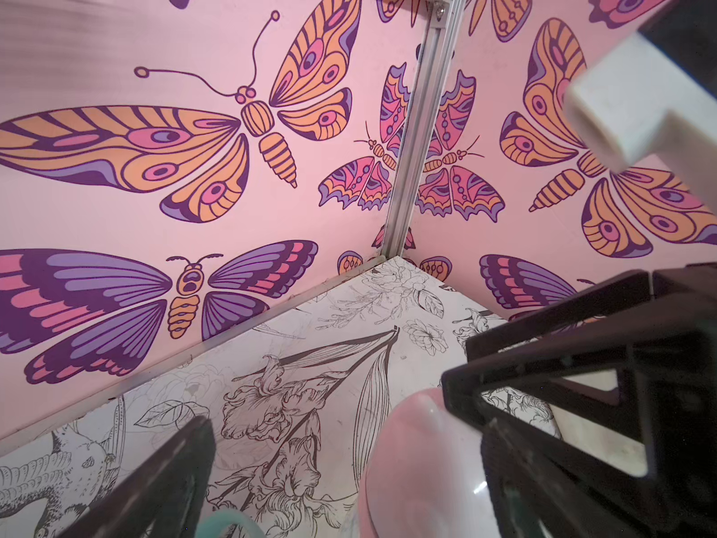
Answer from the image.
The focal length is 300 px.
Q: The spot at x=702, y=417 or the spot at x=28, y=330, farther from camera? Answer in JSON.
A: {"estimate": "spot at x=28, y=330"}
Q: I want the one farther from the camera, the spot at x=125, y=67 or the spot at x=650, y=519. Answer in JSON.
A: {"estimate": "spot at x=125, y=67"}
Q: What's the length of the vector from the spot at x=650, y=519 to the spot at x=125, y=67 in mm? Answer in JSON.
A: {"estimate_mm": 371}
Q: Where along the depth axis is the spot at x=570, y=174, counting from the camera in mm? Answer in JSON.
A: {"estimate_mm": 406}
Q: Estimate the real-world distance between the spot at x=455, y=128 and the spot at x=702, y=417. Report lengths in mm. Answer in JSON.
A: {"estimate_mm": 490}
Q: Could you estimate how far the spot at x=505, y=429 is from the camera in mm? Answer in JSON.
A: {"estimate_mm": 88}
